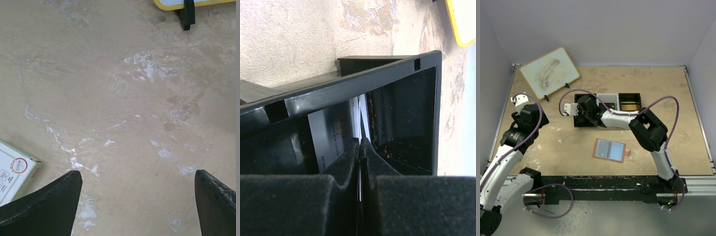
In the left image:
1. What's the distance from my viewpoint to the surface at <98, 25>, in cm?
Estimated at 36.5cm.
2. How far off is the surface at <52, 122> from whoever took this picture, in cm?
Around 33.6cm.
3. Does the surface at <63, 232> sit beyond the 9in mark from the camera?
no
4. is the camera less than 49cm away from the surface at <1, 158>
yes
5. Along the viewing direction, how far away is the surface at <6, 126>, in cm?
About 33.5cm from the camera.
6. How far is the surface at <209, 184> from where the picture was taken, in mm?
The surface at <209, 184> sits about 110mm away.
